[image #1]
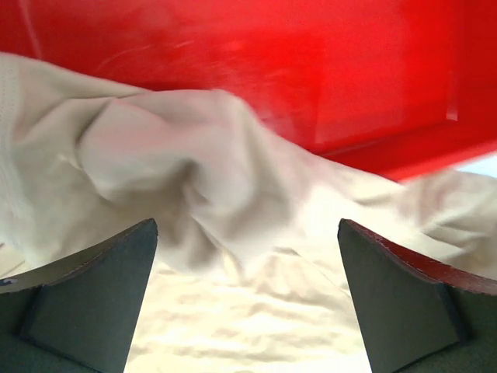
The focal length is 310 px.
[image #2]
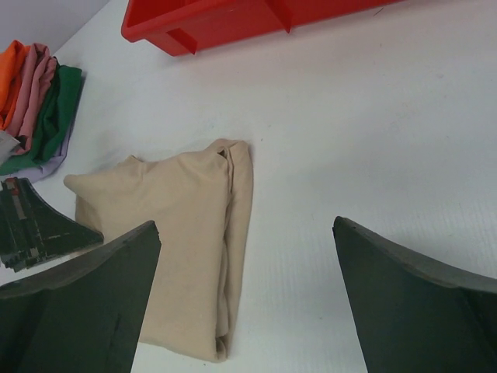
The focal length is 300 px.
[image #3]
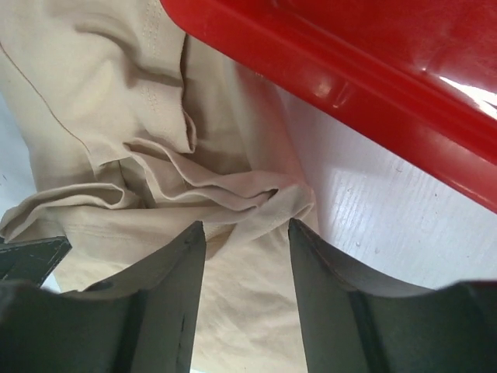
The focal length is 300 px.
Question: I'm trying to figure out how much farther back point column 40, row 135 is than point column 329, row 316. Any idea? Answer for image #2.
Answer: 30.9 centimetres.

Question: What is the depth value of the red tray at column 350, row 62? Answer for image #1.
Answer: 27.9 centimetres.

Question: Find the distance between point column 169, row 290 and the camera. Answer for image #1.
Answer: 27.8 centimetres.

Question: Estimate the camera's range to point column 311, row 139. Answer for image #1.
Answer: 28.6 centimetres.

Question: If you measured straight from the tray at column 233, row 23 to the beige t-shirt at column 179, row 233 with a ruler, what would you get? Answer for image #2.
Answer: 24.5 centimetres.

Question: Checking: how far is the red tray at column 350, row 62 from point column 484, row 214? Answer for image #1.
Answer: 27.3 centimetres.

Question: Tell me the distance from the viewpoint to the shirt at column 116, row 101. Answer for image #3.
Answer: 19.1 centimetres.

